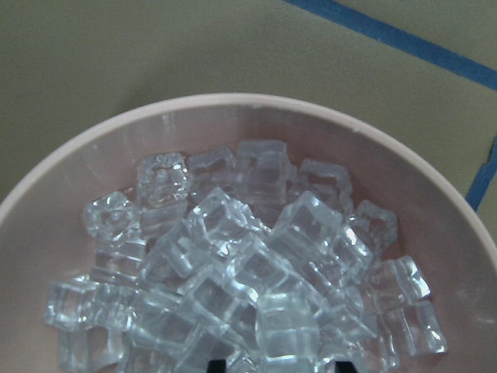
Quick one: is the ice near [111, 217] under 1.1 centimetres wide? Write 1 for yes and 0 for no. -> 0
